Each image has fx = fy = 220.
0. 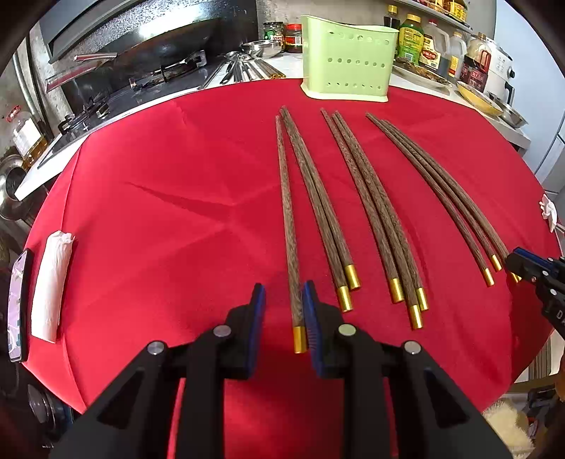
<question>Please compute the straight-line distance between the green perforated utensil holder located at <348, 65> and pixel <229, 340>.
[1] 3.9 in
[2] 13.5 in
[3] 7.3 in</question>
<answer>2</answer>
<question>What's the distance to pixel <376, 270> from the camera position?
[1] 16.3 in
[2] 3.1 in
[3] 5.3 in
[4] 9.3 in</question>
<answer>3</answer>
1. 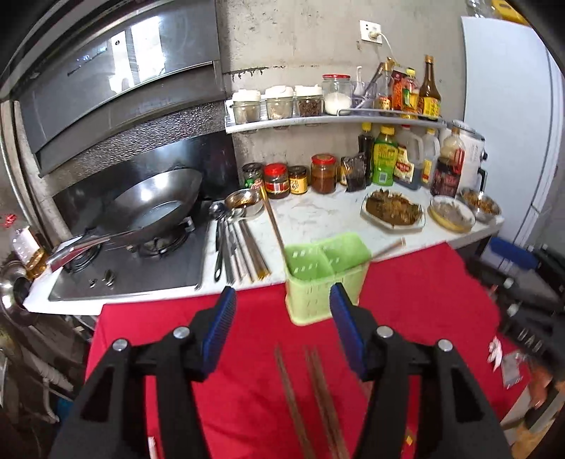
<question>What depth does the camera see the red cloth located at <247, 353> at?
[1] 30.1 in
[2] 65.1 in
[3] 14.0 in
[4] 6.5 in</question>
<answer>3</answer>
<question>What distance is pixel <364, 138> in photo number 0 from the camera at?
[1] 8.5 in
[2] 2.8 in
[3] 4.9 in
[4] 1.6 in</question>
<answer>1</answer>
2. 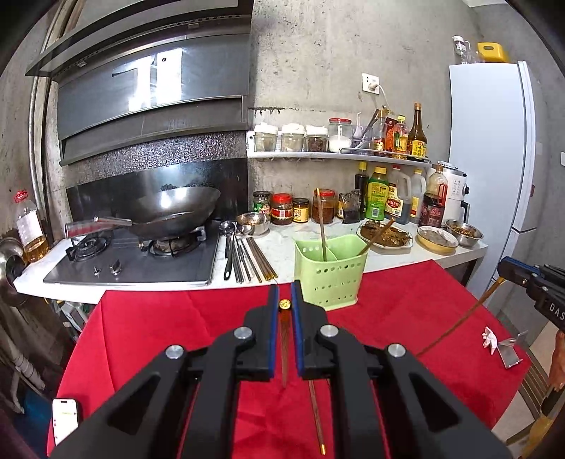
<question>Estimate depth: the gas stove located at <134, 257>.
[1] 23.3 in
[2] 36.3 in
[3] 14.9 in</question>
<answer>1</answer>
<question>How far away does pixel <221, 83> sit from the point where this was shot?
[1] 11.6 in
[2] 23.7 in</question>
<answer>2</answer>
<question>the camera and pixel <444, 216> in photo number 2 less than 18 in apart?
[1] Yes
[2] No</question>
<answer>2</answer>
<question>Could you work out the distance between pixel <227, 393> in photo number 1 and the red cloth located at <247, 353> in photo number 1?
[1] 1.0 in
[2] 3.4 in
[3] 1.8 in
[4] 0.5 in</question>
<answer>2</answer>
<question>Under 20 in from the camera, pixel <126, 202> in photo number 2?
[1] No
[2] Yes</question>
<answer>1</answer>
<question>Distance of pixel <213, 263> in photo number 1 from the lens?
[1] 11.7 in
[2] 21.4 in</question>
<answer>2</answer>
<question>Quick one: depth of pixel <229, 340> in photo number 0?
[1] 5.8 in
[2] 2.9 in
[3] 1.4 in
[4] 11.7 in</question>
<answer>2</answer>
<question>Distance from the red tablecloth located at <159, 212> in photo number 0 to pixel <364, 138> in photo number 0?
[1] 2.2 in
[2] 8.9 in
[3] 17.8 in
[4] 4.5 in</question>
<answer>2</answer>
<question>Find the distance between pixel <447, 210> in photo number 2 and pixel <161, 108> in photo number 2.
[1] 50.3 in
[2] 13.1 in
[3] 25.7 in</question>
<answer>1</answer>
